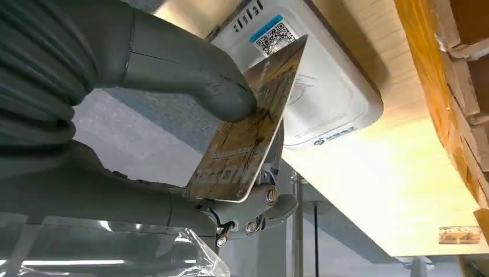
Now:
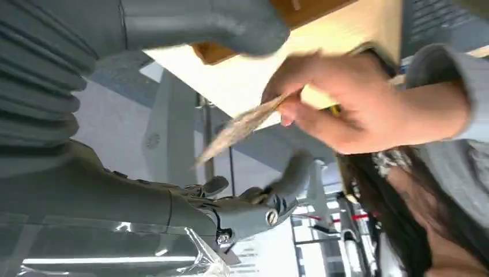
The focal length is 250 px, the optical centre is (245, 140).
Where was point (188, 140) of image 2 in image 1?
[281, 224]
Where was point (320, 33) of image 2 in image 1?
out of view
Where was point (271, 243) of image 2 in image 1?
out of view
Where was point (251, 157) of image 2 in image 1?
[336, 239]
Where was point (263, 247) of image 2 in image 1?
out of view
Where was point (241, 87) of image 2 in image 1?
[411, 217]
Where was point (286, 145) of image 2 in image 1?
hidden
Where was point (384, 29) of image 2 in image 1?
out of view
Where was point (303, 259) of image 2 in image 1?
out of view
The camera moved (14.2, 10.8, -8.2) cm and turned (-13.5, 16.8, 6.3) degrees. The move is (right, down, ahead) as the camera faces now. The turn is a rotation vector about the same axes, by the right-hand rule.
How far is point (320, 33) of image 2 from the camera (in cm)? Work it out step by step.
Match in image 1: out of view, so can't triangulate
Depth ≈ 41.9 cm
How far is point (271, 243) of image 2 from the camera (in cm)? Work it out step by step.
Match in image 1: out of view, so can't triangulate
Depth ≈ 474.7 cm
